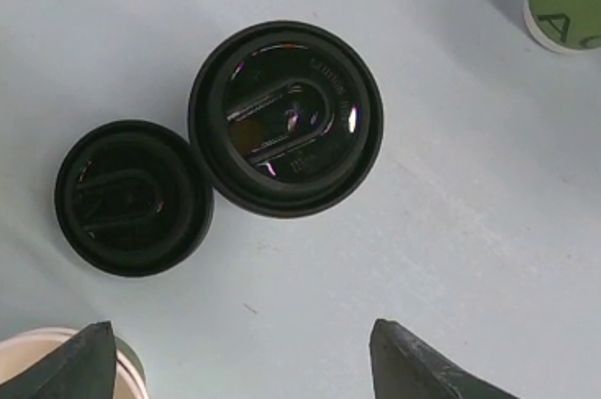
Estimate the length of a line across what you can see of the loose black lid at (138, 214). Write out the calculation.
True span ~ 8.7 cm
Opposite edges: (97, 130), (166, 269)
Span in the image = sqrt((166 - 97)**2 + (269 - 130)**2) = 155 px
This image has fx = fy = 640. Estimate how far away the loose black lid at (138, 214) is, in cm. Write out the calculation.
Depth = focal length * true span / span in the image = 640 * 8.7 / 155 = 35.9 cm
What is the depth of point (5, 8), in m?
0.387
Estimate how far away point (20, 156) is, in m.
0.387
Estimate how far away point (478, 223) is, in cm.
40.9
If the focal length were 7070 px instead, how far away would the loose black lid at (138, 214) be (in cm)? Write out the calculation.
Depth = focal length * true span / span in the image = 7070 * 8.7 / 155 = 396.8 cm
